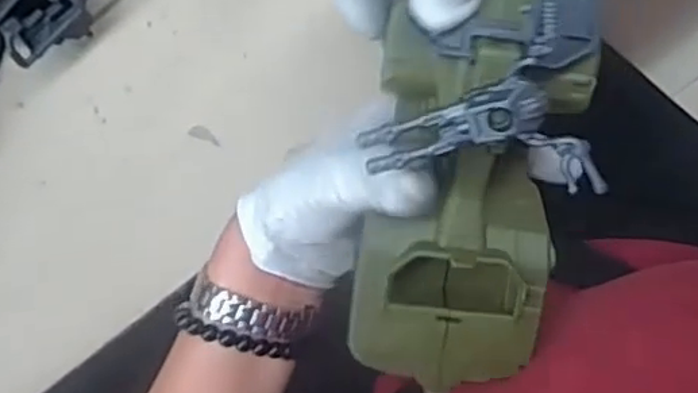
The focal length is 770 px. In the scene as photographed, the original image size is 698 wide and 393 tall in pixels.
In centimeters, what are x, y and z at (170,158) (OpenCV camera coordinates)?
(-10.0, -2.2, 45.9)

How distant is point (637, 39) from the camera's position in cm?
103.7

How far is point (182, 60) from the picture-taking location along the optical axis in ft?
1.482

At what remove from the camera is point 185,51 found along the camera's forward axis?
0.451 metres

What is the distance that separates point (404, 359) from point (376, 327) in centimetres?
1.9

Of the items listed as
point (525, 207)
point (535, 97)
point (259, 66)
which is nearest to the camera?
point (535, 97)

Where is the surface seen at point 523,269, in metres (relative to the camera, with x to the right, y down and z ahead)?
(0.071, 0.030, 0.309)

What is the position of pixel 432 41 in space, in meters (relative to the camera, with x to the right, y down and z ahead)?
(0.030, -0.055, 0.267)

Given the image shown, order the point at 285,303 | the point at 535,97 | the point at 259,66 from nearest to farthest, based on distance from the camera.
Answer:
the point at 535,97
the point at 285,303
the point at 259,66

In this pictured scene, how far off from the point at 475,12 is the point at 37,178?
318 mm

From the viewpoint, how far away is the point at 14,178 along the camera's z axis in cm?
48.5

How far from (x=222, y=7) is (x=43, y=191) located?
152 millimetres

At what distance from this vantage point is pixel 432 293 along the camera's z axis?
0.336 m

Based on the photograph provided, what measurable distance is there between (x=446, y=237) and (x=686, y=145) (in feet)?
0.974

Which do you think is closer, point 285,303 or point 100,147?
point 285,303

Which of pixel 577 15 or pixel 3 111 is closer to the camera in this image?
pixel 577 15

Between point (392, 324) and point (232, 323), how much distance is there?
0.089 metres

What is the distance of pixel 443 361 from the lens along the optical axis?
0.322 metres

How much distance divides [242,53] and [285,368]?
175 millimetres

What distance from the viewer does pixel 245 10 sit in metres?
0.440

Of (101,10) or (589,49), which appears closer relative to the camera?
(589,49)

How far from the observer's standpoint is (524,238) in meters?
0.310

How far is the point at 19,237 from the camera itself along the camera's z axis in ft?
1.603
